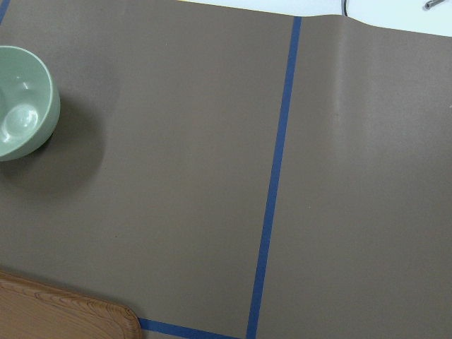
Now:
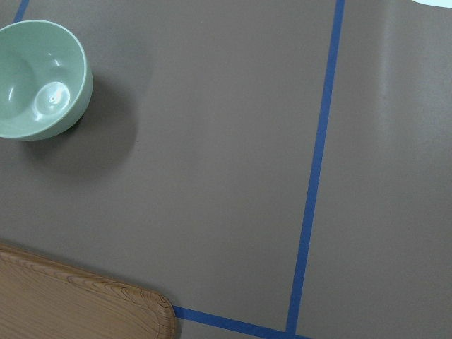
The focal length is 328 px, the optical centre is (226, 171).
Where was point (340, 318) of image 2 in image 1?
[297, 324]
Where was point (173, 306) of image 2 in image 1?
[138, 319]
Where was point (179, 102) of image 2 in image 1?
[145, 121]
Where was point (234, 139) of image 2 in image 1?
[197, 156]
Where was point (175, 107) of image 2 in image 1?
[141, 126]
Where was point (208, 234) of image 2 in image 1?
[172, 248]
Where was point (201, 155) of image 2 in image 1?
[166, 172]
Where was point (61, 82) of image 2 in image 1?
[29, 104]
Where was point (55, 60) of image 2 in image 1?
[23, 83]
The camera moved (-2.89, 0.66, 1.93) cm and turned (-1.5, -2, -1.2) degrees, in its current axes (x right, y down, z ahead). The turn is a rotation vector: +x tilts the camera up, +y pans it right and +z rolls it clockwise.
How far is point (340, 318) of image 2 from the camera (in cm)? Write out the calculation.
In image 1: (297, 324)
Lens distortion: small
Corrected for the turn = (297, 324) rotated by (1.5, 2, 1.2) degrees = (305, 316)
Parallax in x = 305 - 340 = -35 px
Pixels from centre = 305 - 226 = 79 px
Depth = (focal length · move right - pixels from centre · move ahead) / parallax = (328 · (-2.89) - 79 · 1.93) / (-35) = (-947.92 - 152.47) / (-35) = -1100.39 / (-35) = 31.4 cm
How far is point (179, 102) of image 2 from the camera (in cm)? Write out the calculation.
In image 1: (145, 121)
Lens distortion: small
Corrected for the turn = (145, 121) rotated by (1.5, 2, 1.2) degrees = (158, 111)
Parallax in x = 158 - 179 = -21 px
Pixels from centre = 158 - 226 = -68 px
Depth = (focal length · move right - pixels from centre · move ahead) / parallax = (328 · (-2.89) - (-68) · 1.93) / (-21) = (-947.92 - (-131.24)) / (-21) = -816.68 / (-21) = 38.9 cm
